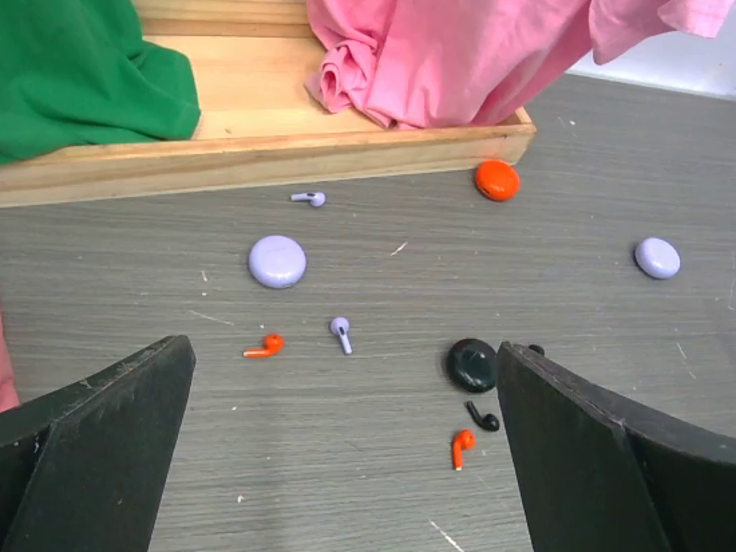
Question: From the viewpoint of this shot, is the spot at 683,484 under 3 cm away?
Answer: no

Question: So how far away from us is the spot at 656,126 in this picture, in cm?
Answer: The spot at 656,126 sits about 75.8 cm away.

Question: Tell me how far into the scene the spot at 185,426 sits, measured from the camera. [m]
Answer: I'd say 0.374 m.

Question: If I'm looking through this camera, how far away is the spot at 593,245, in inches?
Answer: Maybe 23.3 in.

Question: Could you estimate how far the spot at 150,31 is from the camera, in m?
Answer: Estimated at 0.563 m.

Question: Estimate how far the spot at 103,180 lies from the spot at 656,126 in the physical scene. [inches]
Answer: It comes to 28.4 in.

